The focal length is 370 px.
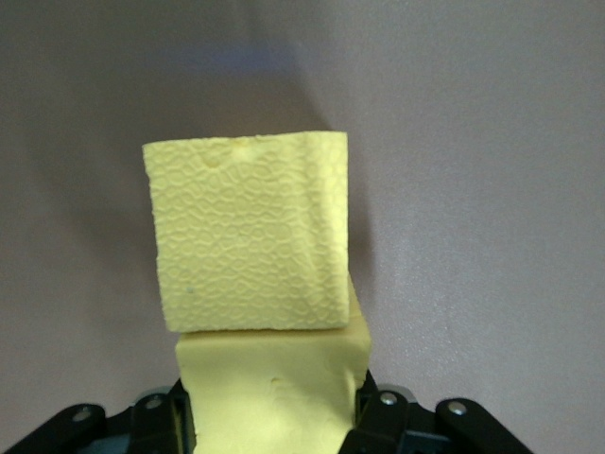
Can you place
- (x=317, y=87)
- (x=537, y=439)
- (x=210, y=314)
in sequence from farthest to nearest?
(x=537, y=439) > (x=317, y=87) > (x=210, y=314)

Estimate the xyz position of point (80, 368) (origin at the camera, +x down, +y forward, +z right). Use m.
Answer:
(0.073, 0.189, -0.117)

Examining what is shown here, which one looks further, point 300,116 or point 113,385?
point 113,385

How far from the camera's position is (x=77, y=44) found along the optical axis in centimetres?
15.7

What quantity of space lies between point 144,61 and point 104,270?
0.099m

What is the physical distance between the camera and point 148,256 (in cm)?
17.6

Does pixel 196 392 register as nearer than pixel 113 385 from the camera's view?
Yes

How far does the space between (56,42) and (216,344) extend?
14.8cm

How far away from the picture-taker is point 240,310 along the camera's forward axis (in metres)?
0.118

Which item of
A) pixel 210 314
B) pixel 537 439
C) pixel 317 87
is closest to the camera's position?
pixel 210 314

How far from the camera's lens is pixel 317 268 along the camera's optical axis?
113 millimetres

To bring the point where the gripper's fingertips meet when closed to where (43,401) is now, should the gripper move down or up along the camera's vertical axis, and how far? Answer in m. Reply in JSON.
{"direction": "down", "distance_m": 0.033}

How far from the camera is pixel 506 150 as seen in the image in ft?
0.525

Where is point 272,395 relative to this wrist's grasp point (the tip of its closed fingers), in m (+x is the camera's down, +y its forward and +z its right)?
(-0.004, -0.041, 0.000)

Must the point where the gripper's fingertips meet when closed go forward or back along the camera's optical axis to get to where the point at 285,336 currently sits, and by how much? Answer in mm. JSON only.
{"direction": "back", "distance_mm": 45}

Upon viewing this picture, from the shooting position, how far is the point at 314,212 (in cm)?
11.0

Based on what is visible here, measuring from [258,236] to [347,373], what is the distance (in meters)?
0.054

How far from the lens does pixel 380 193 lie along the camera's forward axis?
166mm

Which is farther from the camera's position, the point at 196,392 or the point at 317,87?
the point at 317,87

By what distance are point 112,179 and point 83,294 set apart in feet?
0.200

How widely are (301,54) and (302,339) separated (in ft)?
0.380

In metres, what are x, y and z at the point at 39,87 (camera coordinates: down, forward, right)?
(-0.063, 0.161, -0.118)

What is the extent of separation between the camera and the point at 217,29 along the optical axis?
15.4cm

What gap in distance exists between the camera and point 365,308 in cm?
17.7

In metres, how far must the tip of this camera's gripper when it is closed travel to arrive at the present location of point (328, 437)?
0.044

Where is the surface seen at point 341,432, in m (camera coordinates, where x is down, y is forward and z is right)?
(0.071, 0.126, 0.013)

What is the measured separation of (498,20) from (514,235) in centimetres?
9.3
